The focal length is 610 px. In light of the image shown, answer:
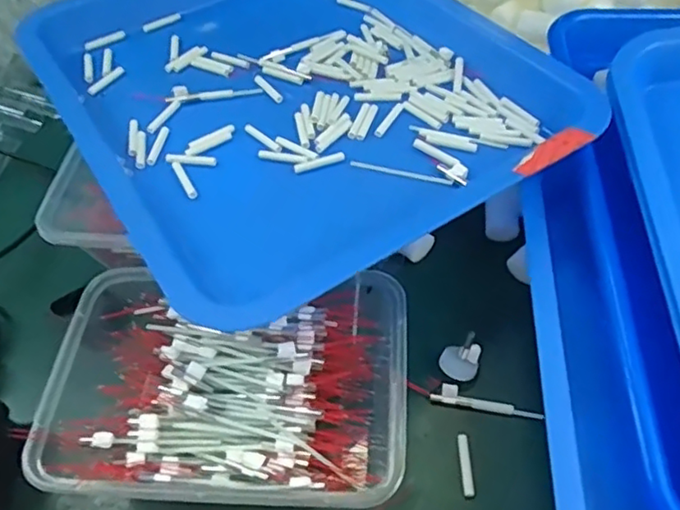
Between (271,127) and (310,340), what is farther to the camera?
(271,127)

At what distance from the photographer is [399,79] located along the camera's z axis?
15.88 inches

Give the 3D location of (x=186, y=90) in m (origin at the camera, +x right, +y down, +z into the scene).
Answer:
(-0.102, -0.110, 0.404)

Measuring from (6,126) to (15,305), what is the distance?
173 mm

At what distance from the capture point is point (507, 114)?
0.375m

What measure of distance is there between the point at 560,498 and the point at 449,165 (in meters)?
0.180

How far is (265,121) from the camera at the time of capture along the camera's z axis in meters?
0.382

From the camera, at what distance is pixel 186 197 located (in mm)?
347

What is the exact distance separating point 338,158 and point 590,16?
19.4cm

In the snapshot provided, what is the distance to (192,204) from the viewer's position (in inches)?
13.52

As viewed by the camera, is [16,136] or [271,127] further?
[16,136]

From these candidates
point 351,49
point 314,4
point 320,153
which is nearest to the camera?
point 320,153

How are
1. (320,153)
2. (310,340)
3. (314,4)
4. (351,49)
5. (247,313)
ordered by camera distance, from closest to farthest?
1. (247,313)
2. (310,340)
3. (320,153)
4. (351,49)
5. (314,4)

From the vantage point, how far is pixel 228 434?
0.300m

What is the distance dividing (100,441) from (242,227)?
0.124 metres

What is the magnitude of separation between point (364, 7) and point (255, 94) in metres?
0.128

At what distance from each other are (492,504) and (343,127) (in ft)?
0.742

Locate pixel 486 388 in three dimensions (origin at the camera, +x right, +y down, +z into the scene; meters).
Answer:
(0.081, 0.074, 0.341)

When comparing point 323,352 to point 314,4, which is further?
point 314,4

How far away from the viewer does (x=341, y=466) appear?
0.303 m

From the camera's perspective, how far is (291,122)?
0.381 m

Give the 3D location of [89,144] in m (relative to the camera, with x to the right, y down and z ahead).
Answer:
(-0.143, -0.064, 0.348)

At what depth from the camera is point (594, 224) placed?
1.066ft
